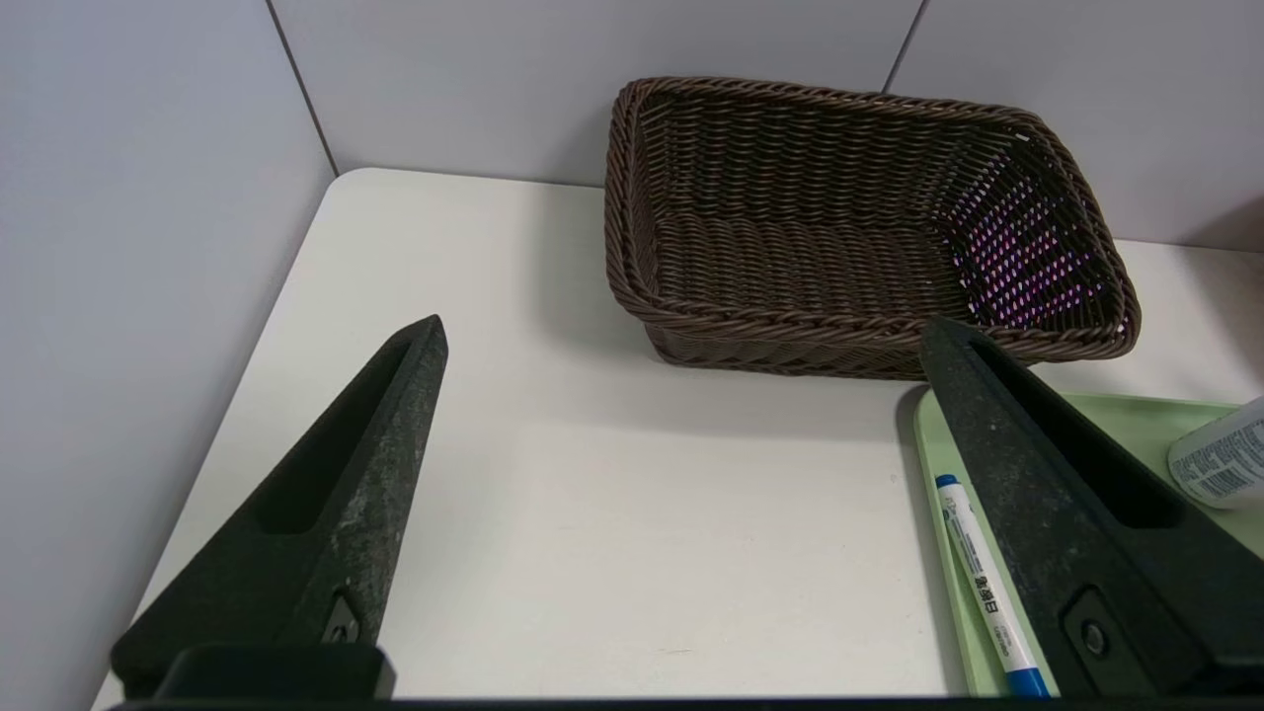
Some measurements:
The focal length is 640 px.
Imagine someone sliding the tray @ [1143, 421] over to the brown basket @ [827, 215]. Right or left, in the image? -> left
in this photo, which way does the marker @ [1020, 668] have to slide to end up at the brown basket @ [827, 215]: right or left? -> left
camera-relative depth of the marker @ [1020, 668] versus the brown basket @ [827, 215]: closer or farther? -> closer
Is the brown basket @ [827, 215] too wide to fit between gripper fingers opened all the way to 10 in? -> Nope
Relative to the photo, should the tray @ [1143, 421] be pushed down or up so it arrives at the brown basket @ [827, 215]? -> up
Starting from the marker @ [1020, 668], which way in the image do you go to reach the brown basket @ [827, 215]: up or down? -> up
